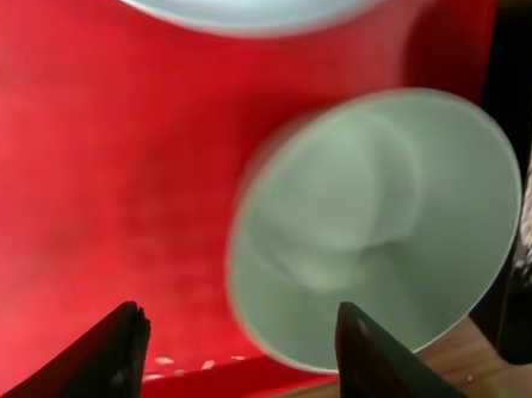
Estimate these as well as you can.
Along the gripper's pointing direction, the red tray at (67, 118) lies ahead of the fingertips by 0.077 m.
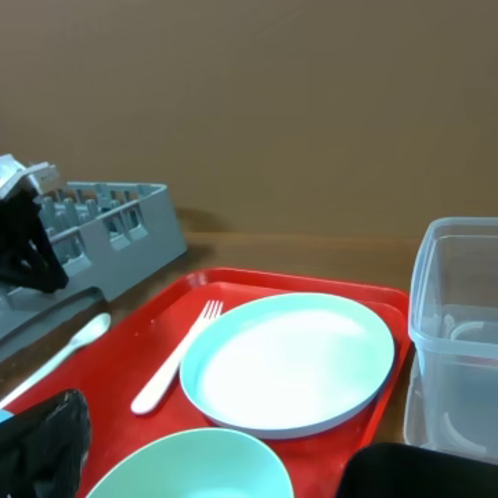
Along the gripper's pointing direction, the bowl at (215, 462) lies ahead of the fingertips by 0.124 m.
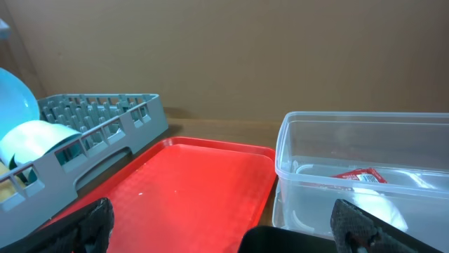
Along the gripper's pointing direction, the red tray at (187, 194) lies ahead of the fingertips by 0.232 m.
